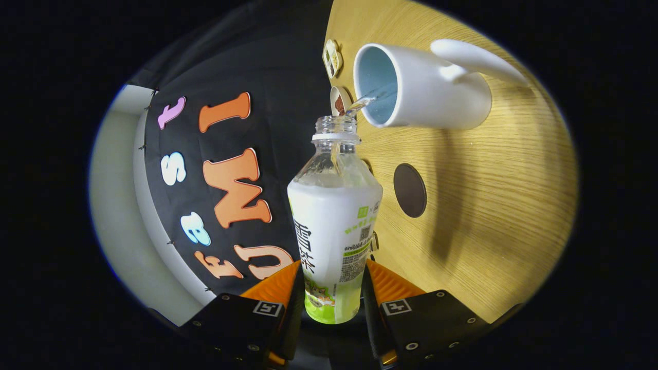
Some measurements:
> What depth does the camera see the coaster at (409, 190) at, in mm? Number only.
301
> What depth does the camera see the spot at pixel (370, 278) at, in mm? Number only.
109
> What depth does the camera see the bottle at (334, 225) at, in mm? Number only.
85
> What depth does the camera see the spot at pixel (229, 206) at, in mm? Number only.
674
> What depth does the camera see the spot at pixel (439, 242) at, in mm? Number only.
241
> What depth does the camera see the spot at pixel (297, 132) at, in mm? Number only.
645
